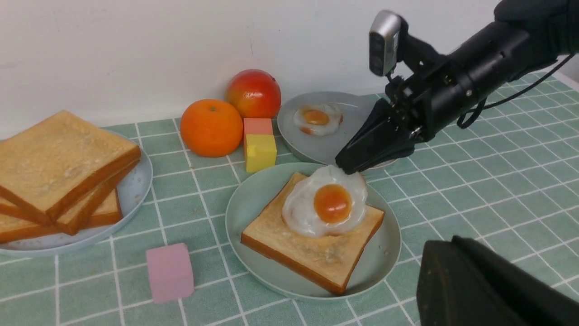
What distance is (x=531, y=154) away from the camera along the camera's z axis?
654 mm

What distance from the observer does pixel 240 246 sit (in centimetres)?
41.9

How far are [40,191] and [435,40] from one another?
62.8cm

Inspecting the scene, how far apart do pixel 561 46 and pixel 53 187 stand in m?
0.474

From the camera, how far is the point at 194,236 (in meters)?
0.427

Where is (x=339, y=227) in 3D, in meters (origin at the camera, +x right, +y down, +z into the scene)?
(0.047, 0.059, 0.410)

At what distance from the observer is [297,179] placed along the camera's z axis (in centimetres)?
48.9

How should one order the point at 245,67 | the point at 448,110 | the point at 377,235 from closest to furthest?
the point at 448,110 → the point at 377,235 → the point at 245,67

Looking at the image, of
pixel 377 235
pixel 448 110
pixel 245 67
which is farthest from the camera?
pixel 245 67

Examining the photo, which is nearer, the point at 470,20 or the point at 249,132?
the point at 249,132

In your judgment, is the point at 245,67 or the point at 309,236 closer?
the point at 309,236

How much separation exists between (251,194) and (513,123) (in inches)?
20.48

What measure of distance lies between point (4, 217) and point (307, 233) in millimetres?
285

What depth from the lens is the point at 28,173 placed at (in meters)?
0.398

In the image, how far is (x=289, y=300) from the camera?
38.4cm

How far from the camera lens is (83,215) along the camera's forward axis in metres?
0.398

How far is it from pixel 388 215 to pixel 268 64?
0.284 metres

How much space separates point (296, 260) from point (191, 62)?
0.312 meters

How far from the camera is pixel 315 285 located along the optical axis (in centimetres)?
39.7

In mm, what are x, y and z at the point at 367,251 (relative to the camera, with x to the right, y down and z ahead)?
(81, 91, 446)

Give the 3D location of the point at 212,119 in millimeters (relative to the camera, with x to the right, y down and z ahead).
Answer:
(-98, -60, 500)

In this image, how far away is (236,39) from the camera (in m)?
0.553

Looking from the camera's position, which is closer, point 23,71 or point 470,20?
point 23,71
